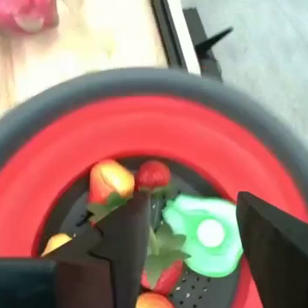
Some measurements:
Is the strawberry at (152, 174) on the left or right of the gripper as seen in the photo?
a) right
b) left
b
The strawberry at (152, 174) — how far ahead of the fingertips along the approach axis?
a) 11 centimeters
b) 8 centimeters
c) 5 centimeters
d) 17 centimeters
b
